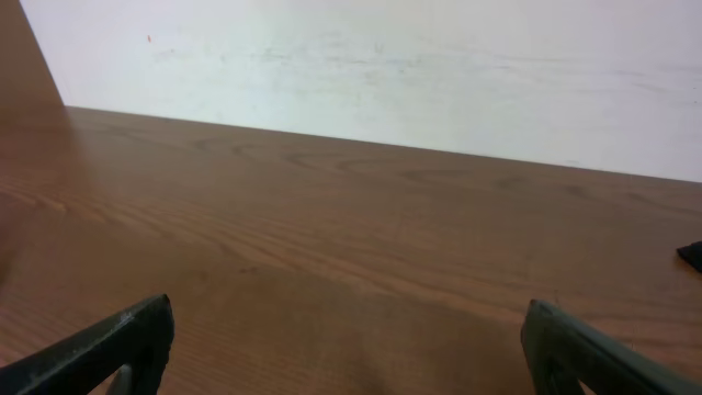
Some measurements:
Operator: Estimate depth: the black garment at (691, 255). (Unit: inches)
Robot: around 14.1 inches
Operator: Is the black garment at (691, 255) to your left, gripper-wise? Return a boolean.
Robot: false
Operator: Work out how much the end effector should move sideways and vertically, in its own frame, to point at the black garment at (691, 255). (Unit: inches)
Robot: right 13.7 inches, down 5.2 inches
